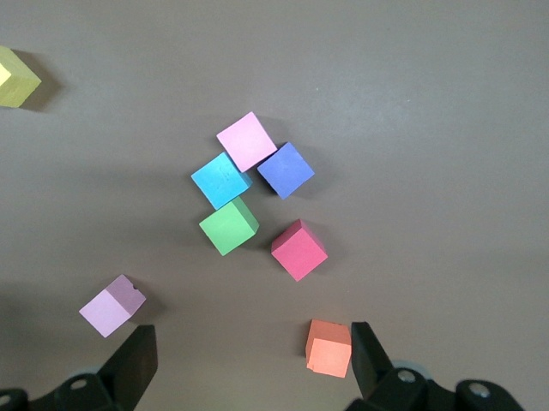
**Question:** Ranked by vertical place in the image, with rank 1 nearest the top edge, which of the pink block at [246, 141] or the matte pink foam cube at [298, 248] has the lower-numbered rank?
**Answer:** The pink block.

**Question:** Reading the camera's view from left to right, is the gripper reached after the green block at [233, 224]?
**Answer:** Yes.

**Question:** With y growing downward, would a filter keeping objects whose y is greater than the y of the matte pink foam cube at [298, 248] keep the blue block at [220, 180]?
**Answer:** No.

